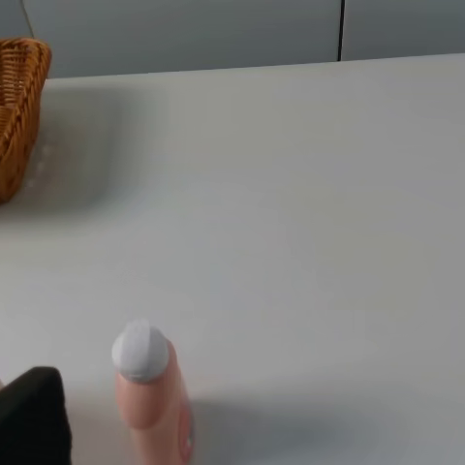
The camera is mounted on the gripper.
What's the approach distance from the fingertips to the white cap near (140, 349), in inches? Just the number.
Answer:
6.2
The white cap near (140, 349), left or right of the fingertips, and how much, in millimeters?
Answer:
left by 71
